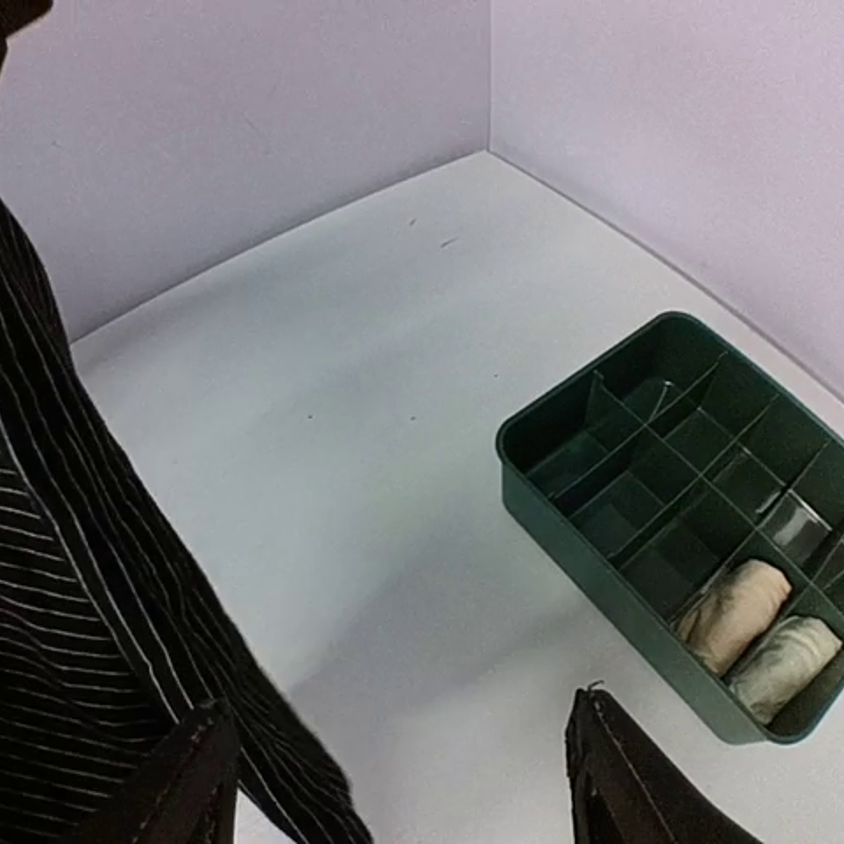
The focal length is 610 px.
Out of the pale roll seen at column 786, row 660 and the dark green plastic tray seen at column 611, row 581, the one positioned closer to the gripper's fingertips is the dark green plastic tray.
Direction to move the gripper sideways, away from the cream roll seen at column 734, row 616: left.
